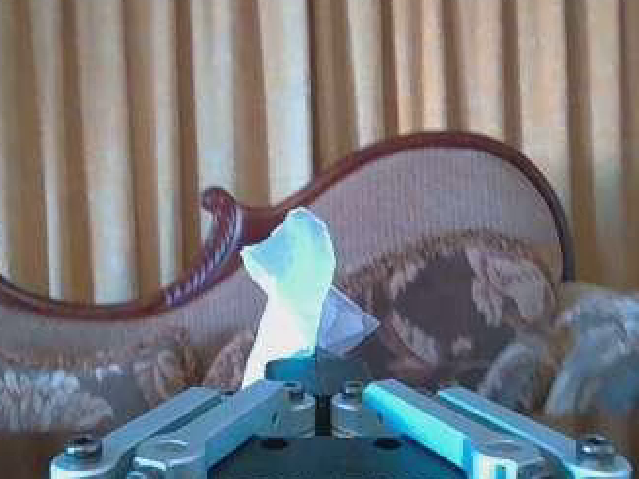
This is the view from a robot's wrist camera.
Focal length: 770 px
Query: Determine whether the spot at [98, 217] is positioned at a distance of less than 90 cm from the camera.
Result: no
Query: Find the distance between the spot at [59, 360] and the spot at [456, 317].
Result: About 82 cm.
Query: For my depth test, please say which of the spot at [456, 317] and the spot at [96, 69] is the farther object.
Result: Farther: the spot at [96, 69]
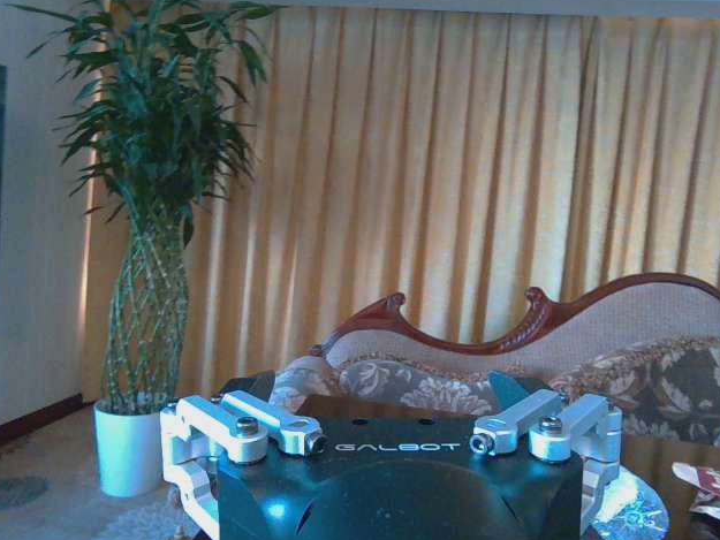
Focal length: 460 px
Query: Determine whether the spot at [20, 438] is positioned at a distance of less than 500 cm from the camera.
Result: yes
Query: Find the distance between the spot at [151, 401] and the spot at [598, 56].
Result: About 271 cm.
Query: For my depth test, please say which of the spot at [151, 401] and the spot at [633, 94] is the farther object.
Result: Farther: the spot at [633, 94]
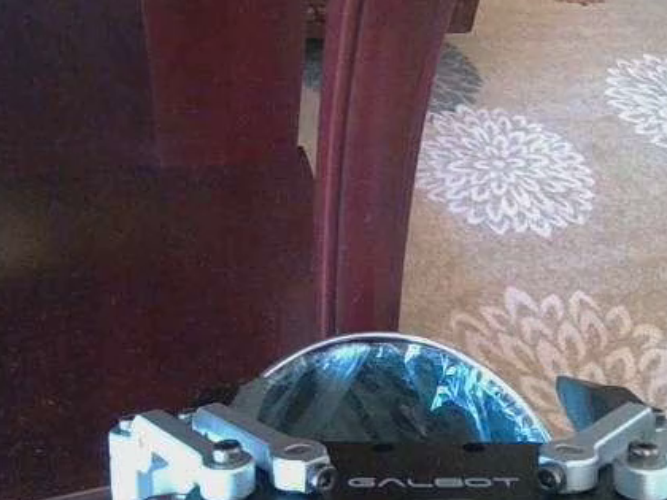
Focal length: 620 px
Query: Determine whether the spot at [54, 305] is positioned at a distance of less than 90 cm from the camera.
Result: yes
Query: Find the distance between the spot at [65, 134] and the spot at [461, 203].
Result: About 54 cm.
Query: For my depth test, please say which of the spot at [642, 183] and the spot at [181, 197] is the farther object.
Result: Farther: the spot at [642, 183]
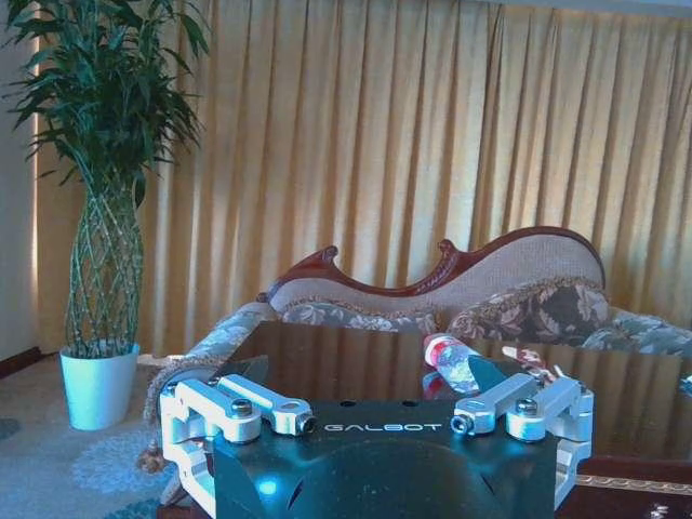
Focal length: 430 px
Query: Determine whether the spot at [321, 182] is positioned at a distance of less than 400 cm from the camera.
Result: yes
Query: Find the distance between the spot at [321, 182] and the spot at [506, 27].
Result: About 142 cm.
